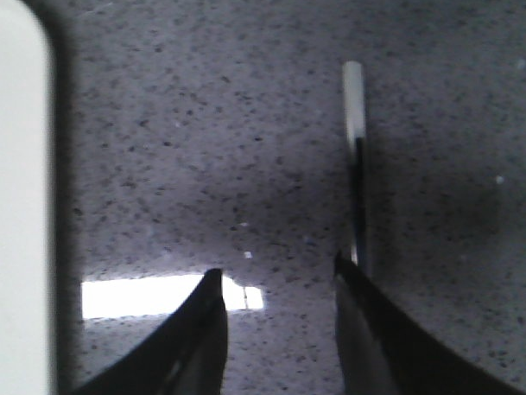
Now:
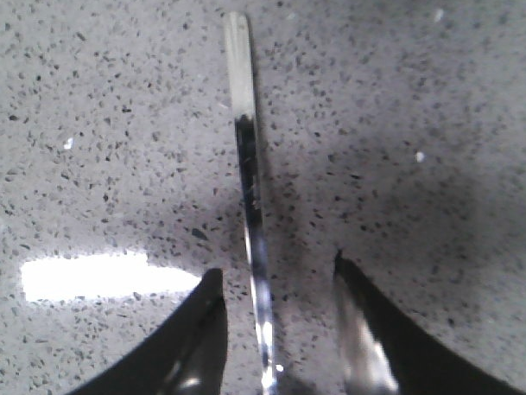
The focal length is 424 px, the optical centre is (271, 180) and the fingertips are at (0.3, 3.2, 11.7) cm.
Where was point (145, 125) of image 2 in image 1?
[272, 151]
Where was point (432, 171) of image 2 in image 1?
[509, 191]
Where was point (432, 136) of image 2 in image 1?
[510, 162]
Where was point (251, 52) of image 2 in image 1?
[364, 92]
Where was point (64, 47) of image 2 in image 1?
[212, 88]
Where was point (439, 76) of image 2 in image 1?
[518, 113]
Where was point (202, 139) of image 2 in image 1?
[317, 162]
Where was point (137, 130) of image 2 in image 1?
[265, 154]
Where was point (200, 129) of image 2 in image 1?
[316, 154]
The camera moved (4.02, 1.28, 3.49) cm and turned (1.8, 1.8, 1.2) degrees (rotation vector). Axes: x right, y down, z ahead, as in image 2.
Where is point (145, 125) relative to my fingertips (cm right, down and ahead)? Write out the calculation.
In image 1: (272, 151)
Lens distortion: small
Without the rotation = (272, 151) rotated by (-1.8, -1.8, -1.2) degrees = (258, 164)
Parallax in x = 258 - 145 = 113 px
Pixels from centre = 258 - 271 = -13 px
Depth = (focal length * move right - pixels from centre * move ahead) / parallax = (424 * 4.02 - (-13) * 3.49) / 113 = (1704.48 - (-45.37)) / 113 = 1749.85 / 113 = 15.5 cm
Right of the camera = (x - centre x) * depth / focal length = (145 - 271) * 15.5 / 424 = -4.6 cm
Down from the camera = (y - centre y) * depth / focal length = (125 - 180) * 15.5 / 424 = -2.0 cm
From the fingertips = (right, down, depth) - fingertips = (-4.6, -2.0, 15.5) - (0.3, 3.2, 11.7) = (-4.9, -5.2, 3.8) cm
Between the fingers? no
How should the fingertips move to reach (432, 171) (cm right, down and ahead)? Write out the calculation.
In image 1: (509, 191)
Lens distortion: small
Without the rotation = (509, 191) rotated by (-1.8, -1.8, -1.2) degrees = (492, 199)
Parallax in x = 492 - 432 = 60 px
Pixels from centre = 492 - 271 = 221 px
Depth = (focal length * move right - pixels from centre * move ahead) / parallax = (424 * 4.02 - 221 * 3.49) / 60 = (1704.48 - 771.29) / 60 = 933.19 / 60 = 15.6 cm
Right of the camera = (x - centre x) * depth / focal length = (432 - 271) * 15.6 / 424 = 5.9 cm
Down from the camera = (y - centre y) * depth / focal length = (171 - 180) * 15.6 / 424 = -0.3 cm
From the fingertips = (right, down, depth) - fingertips = (5.9, -0.3, 15.6) - (0.3, 3.2, 11.7) = (5.6, -3.5, 3.9) cm
Between the fingers? no
